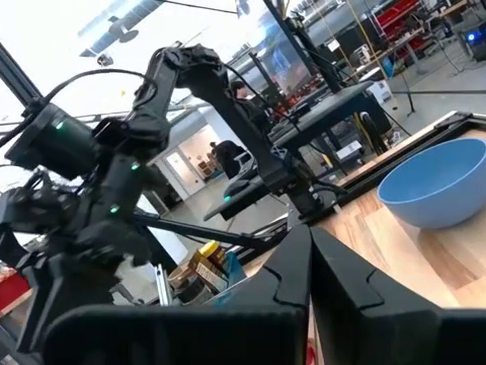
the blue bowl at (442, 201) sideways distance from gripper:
right: 0.177 meters
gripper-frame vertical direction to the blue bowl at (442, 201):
down
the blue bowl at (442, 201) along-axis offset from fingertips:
0.250 meters
